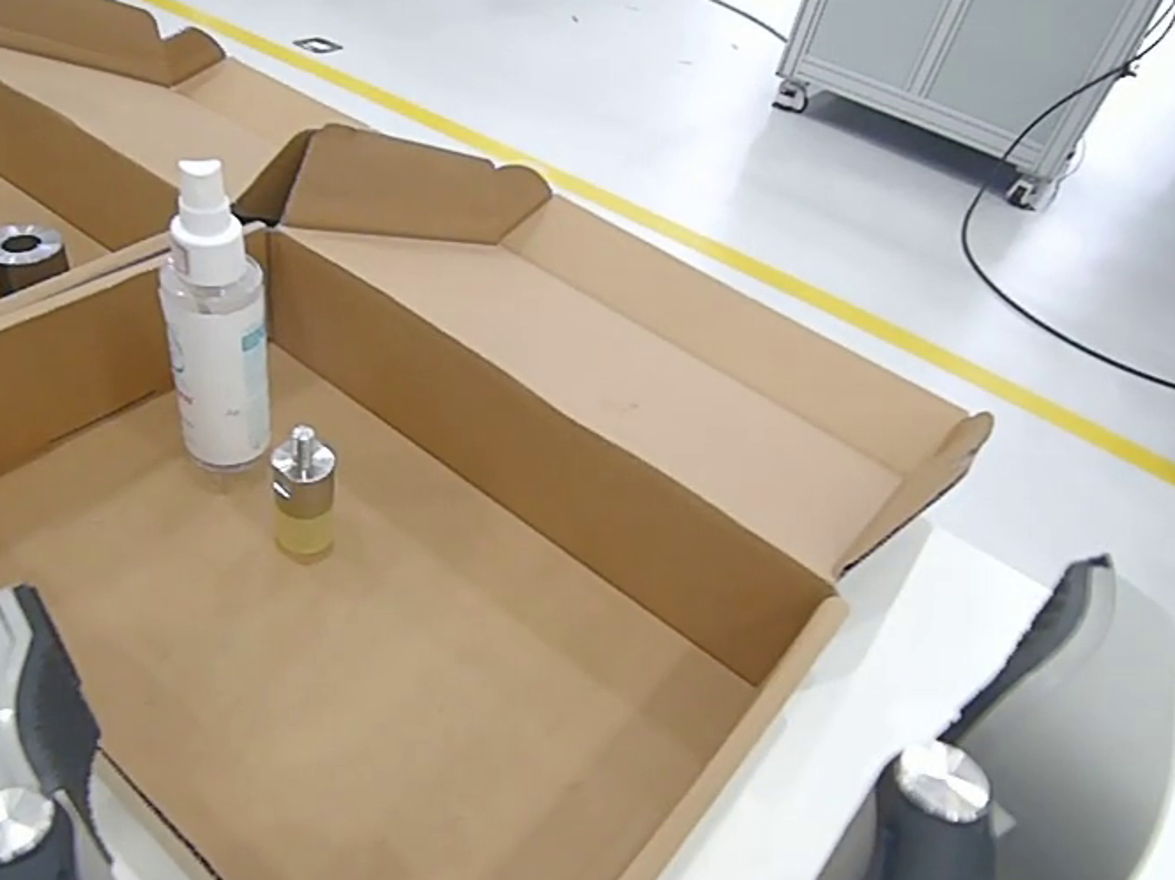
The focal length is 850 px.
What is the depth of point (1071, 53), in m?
2.34
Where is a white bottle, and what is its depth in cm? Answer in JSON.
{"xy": [209, 285], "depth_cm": 32.8}
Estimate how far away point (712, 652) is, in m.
0.37
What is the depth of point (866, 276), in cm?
207.1
